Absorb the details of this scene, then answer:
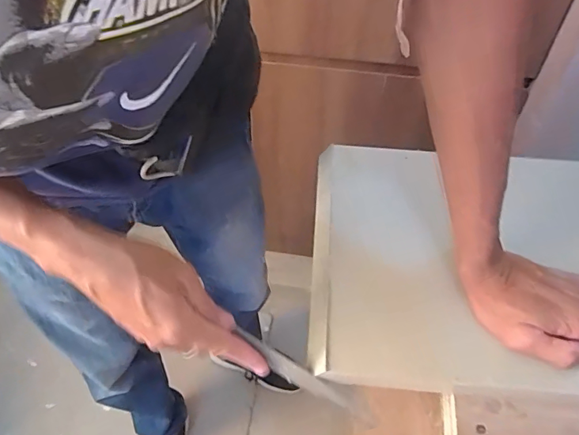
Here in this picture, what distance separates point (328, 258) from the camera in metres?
0.45

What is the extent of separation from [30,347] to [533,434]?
124.6 centimetres

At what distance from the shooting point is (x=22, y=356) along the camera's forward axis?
117.7 cm

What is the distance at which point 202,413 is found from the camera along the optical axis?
109.0cm

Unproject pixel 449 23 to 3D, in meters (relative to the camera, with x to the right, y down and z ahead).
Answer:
(0.097, -0.115, 0.286)

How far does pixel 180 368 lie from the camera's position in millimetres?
1147

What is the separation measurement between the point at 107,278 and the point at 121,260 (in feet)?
0.05

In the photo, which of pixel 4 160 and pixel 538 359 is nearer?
pixel 4 160

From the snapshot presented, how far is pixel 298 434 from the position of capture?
1.05 metres

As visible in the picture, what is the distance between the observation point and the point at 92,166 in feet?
1.49

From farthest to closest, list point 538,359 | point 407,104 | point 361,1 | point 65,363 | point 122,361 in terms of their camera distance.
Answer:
point 65,363 > point 407,104 > point 361,1 > point 122,361 > point 538,359

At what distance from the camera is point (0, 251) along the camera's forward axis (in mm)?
521

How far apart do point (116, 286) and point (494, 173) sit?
11.24 inches

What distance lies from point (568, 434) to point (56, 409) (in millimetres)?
1144

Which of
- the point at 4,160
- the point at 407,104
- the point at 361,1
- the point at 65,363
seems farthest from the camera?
the point at 65,363

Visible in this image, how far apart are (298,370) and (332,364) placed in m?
0.03

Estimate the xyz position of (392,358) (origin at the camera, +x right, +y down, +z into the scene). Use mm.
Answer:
(88, 122, 383)

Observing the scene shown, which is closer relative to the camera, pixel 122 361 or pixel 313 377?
pixel 313 377

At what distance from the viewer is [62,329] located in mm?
610

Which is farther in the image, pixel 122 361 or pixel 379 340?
pixel 122 361

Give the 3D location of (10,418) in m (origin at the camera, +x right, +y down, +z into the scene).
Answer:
(-0.689, 0.499, 1.069)

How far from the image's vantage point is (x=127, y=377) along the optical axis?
71.3 centimetres

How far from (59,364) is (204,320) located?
1.05 metres
